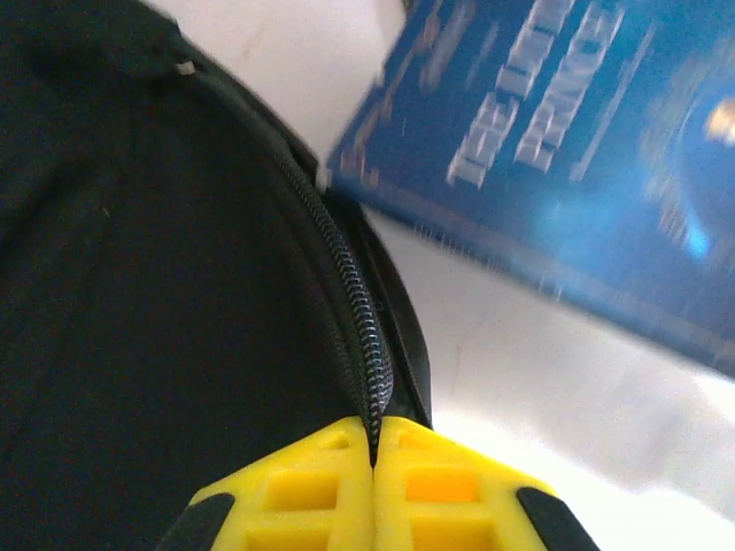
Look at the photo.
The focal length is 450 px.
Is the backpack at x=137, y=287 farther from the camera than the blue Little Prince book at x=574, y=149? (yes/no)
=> Yes
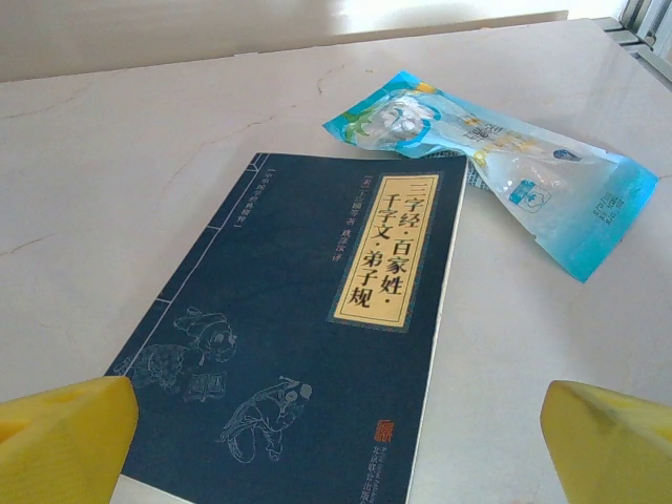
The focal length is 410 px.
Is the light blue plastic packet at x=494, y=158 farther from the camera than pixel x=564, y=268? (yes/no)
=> Yes
